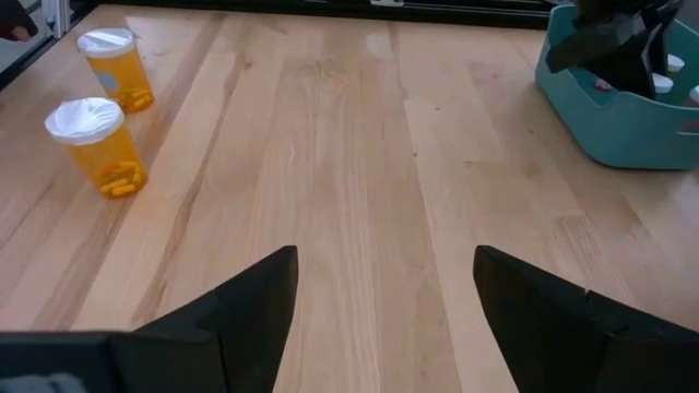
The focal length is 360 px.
<question>Is the fingertip distance to the white cap @ [85, 119] shorter than 20 inches? (yes/no)</question>
<answer>Yes.</answer>
